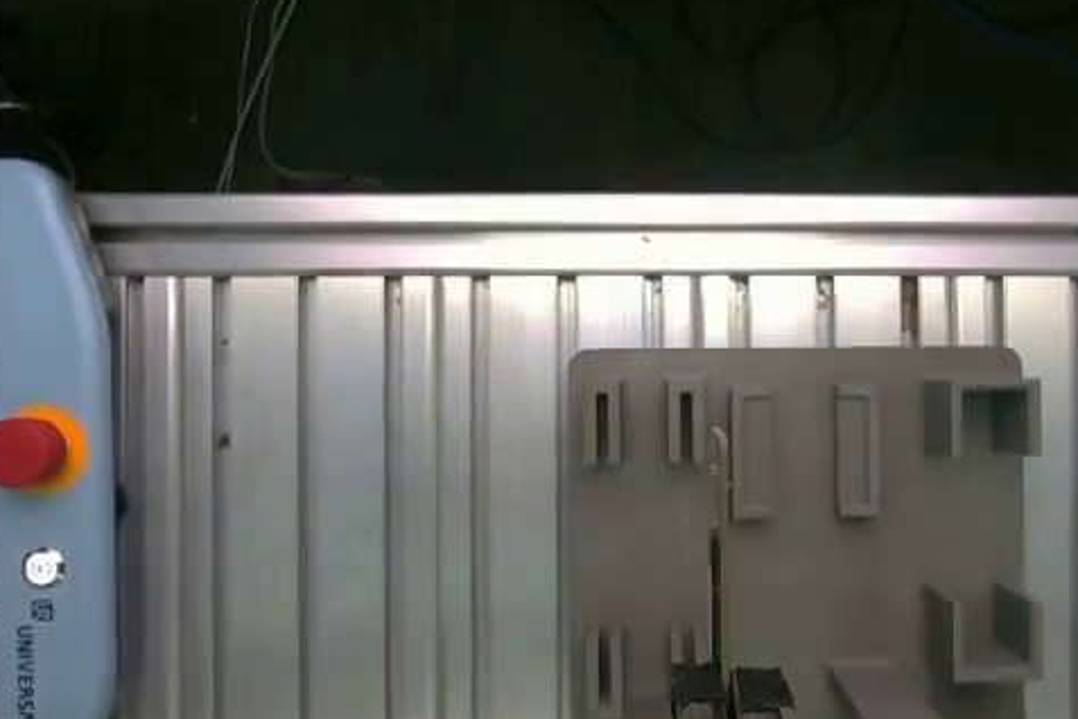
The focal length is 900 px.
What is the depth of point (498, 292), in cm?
41.4
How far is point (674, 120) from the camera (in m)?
1.246
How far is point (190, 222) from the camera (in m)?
0.409
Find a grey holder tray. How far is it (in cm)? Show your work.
Location: (875, 534)
Edges: (568, 567), (1020, 564)
Size in the image = √((1020 − 568)² + (567 − 564)²) = 452 px
Actual size ≈ 20.6 cm
Depth = focal length × actual size / size in the image = 900 × 20.6 / 452 = 41.0 cm
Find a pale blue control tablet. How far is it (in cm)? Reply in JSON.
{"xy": [30, 369], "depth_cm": 37.5}
